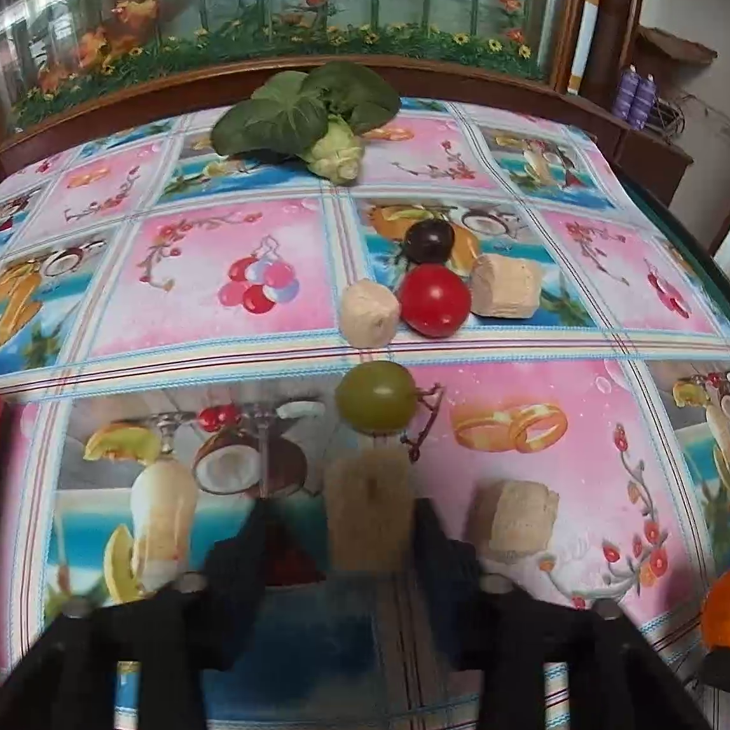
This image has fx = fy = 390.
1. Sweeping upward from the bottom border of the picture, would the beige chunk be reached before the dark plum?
yes
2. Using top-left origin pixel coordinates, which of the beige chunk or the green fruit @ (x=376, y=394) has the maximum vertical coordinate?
the beige chunk
